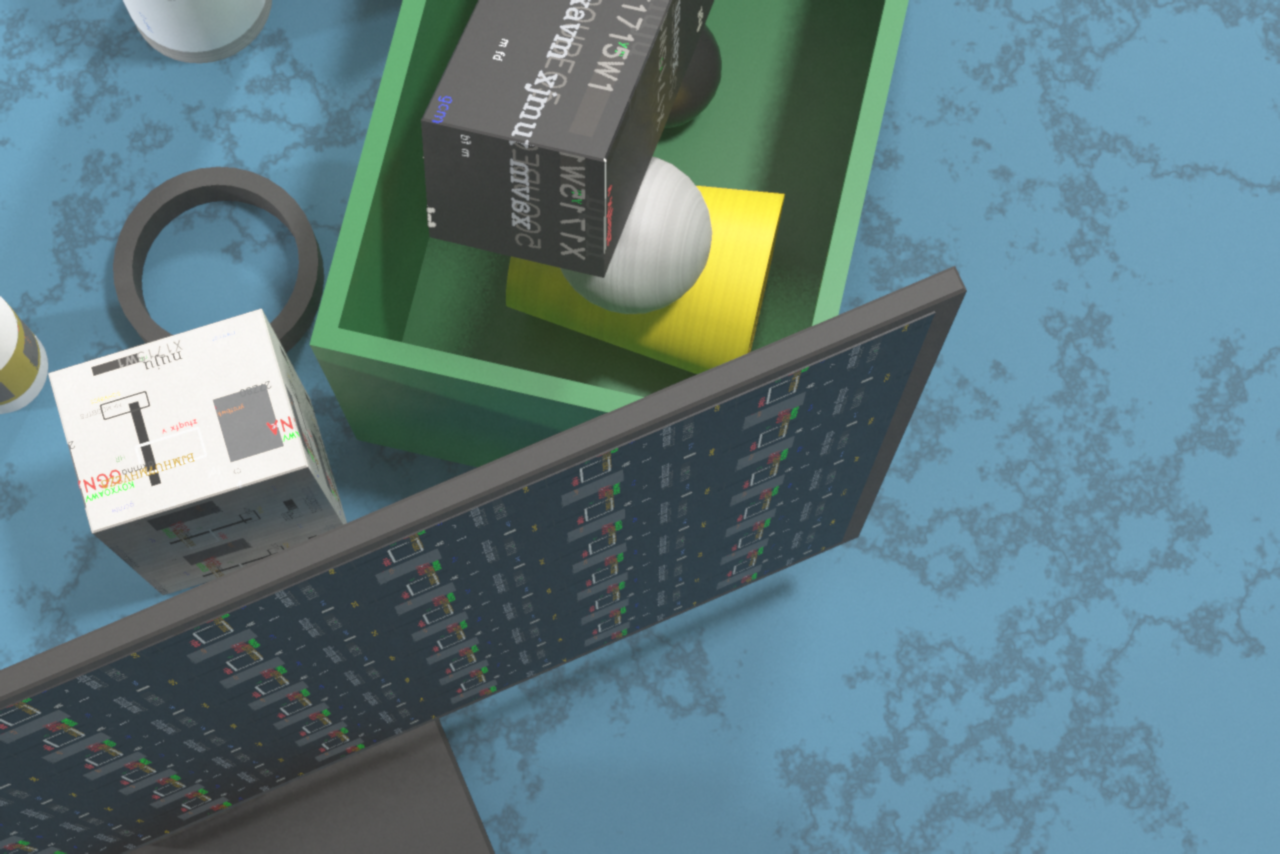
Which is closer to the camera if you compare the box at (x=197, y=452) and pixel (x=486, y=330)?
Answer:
the box at (x=197, y=452)
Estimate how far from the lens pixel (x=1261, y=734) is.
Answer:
about 114.5 cm
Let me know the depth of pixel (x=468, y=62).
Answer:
about 99.1 cm
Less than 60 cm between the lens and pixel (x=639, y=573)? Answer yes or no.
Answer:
no
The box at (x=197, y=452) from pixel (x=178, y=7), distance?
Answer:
about 24.1 cm
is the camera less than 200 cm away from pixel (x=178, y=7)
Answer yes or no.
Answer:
yes
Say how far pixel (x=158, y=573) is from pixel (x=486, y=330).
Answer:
about 18.9 cm
